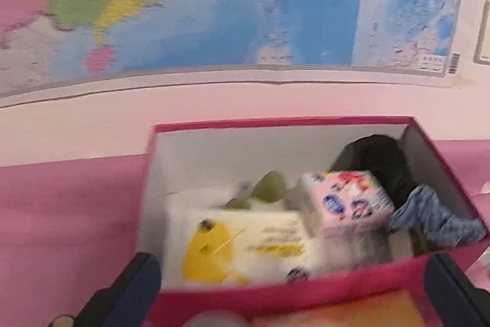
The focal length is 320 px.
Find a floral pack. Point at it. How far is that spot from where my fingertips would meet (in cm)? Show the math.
Where the fingertips would meet: pixel (290, 250), depth ≈ 13.1 cm
Floral pack: pixel (347, 202), depth ≈ 24.8 cm
Ahead = object depth - fingertip depth = 24.8 - 13.1 = 11.7 cm
Right of the fingertips ≈ 4.5 cm
Down from the fingertips ≈ -0.8 cm
Distance = sqrt(ahead^2 + right^2 + down^2) = sqrt(11.7^2 + 4.5^2 + (-0.8)^2) = 12.6 cm
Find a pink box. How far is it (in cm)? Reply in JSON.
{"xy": [304, 291], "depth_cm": 19.2}
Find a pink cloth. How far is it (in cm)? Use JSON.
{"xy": [37, 214], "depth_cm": 29.9}
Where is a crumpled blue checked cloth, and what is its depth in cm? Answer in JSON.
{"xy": [432, 219], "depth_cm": 21.9}
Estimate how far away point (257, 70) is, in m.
0.316
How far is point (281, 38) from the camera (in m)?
0.299
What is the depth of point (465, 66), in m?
0.355
